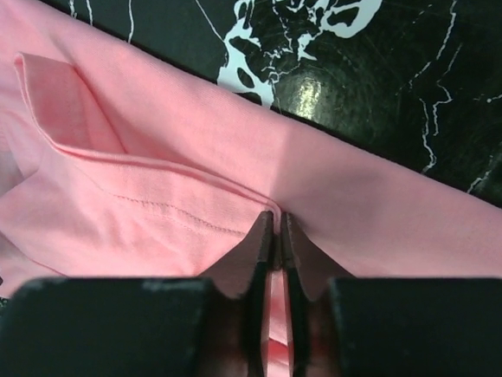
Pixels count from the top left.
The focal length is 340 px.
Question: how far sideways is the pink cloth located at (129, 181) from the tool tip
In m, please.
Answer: left: 0.073 m

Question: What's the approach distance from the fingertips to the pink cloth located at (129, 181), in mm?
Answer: 24 mm

